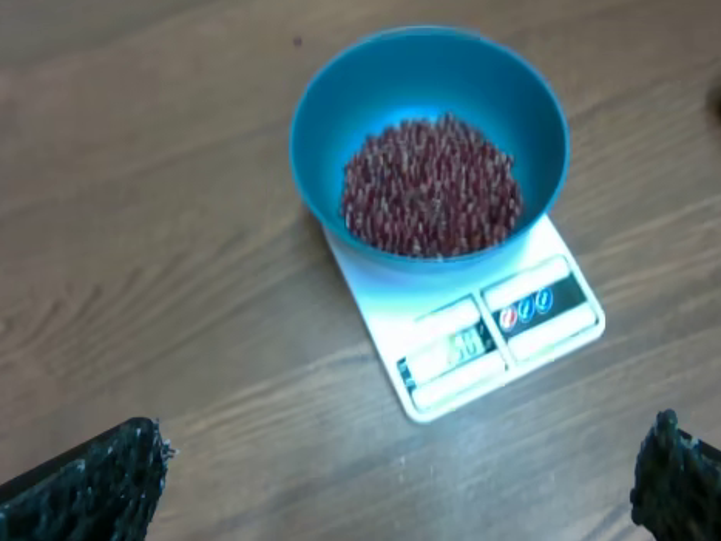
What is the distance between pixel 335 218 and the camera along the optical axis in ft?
1.121

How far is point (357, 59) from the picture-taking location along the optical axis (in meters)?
0.331

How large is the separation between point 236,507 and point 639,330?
300 mm

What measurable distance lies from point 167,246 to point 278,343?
0.121 meters

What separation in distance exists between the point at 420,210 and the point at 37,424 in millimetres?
298

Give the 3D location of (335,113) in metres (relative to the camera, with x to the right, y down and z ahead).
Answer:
(-0.016, -0.107, 0.345)

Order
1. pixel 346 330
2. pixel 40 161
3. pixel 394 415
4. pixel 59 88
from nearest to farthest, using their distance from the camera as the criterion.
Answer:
pixel 394 415, pixel 346 330, pixel 40 161, pixel 59 88

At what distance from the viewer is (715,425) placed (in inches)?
12.40

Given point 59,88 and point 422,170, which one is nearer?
point 422,170

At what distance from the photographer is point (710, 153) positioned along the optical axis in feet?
1.280

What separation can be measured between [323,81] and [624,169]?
25.2 cm

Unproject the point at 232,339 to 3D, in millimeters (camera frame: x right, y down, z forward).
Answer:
(-91, 49, 371)

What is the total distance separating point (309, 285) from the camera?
0.381 meters

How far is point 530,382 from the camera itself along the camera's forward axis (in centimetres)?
33.8

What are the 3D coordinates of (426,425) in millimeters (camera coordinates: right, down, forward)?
(45, 104, 335)

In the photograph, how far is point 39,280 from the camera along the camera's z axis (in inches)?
15.90

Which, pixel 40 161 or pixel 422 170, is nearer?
pixel 422 170

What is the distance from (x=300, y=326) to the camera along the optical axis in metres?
0.369

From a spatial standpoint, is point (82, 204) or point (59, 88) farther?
point (59, 88)

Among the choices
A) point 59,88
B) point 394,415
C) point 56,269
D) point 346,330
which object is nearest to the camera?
point 394,415

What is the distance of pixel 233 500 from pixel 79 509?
281mm

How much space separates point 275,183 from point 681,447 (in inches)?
14.73

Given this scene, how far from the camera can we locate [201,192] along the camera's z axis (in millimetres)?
420
